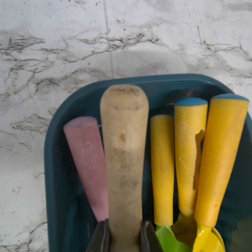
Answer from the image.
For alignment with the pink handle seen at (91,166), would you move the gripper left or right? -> Left.
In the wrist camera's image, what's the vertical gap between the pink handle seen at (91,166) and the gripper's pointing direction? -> Up by 1.3 cm.
